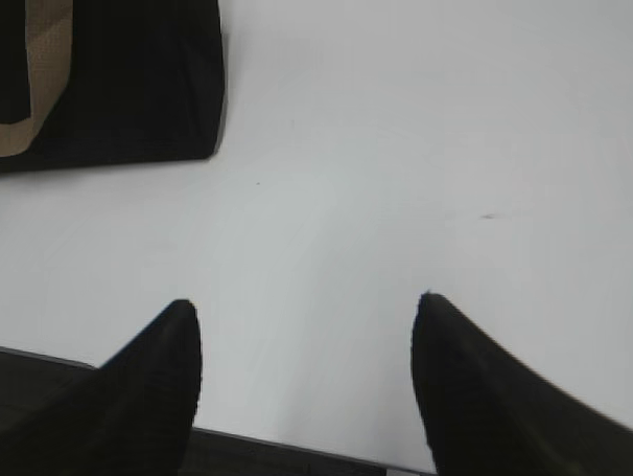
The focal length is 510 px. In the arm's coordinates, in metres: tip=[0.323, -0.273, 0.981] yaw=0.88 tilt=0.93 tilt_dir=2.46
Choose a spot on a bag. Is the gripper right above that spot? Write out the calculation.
Bag: at (134, 84)
Where the gripper would land: (305, 445)
Error right in the picture ≈ -0.116 m
Error up in the picture ≈ 0.227 m
Picture right, in the arm's axes = (cos(yaw), sin(yaw)) = (cos(0.88), sin(0.88)) = (0.637, 0.771)
Picture up, in the arm's axes = (-sin(yaw), cos(yaw)) = (-0.771, 0.637)
Move = error right · picture right + error up · picture up = -0.116 · (0.637, 0.771) + 0.227 · (-0.771, 0.637) = (-0.249, 0.055) m
Target = tip + move = (0.323, -0.273) + (-0.249, 0.055) = (0.074, -0.218) m
Distance to move = √((-0.249)² + 0.055²) = 0.255 m
Lined up (within 0.02 m)? 0.255 ≥ 0.02, so no
